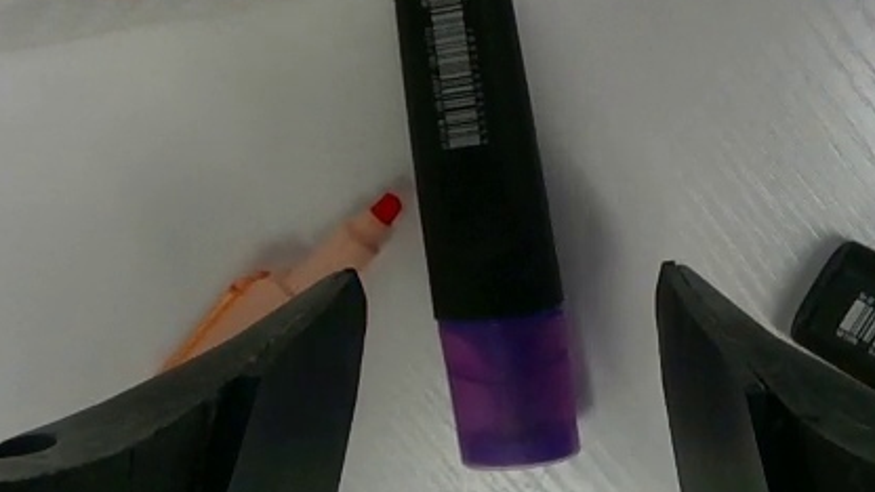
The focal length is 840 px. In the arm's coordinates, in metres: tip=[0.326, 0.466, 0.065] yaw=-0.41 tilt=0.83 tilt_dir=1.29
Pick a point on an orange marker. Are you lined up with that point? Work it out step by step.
Orange marker: pixel (251, 297)
Going straight down, the gripper lands at: (524, 269)
Error right in the image ~ -0.061 m
Error up in the image ~ -0.007 m
Image right, in the arm's axes = (cos(yaw), sin(yaw)) = (cos(-0.41), sin(-0.41)) = (0.917, -0.399)
Image up, in the arm's axes = (-sin(yaw), cos(yaw)) = (0.399, 0.917)
Move = error right * image right + error up * image up = -0.061 * (0.917, -0.399) + (-0.007) * (0.399, 0.917) = (-0.059, 0.018) m
New position = tip + move = (0.326, 0.466) + (-0.059, 0.018) = (0.267, 0.484) m
Distance to move = sqrt((-0.059)**2 + 0.018**2) = 0.062 m
Lined up (within 0.02 m)? 0.062 >= 0.02, so no
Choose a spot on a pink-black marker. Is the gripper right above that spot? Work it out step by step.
Pink-black marker: pixel (472, 116)
Going straight down, the gripper lands at: (524, 269)
Error right in the image ~ -0.010 m
Error up in the image ~ 0.031 m
Image right, in the arm's axes = (cos(yaw), sin(yaw)) = (cos(-0.41), sin(-0.41)) = (0.917, -0.399)
Image up, in the arm's axes = (-sin(yaw), cos(yaw)) = (0.399, 0.917)
Move = error right * image right + error up * image up = -0.010 * (0.917, -0.399) + 0.031 * (0.399, 0.917) = (0.003, 0.032) m
New position = tip + move = (0.326, 0.466) + (0.003, 0.032) = (0.329, 0.498) m
Distance to move = sqrt(0.003**2 + 0.032**2) = 0.032 m
Lined up (within 0.02 m)? 0.032 >= 0.02, so no
